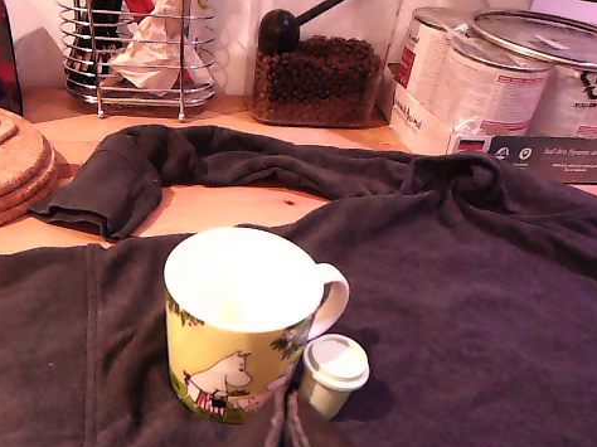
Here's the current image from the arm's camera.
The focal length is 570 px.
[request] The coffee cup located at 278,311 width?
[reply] 8.5cm
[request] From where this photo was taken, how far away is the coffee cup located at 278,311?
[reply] 29.1cm
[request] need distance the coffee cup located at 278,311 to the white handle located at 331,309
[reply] 6.6cm
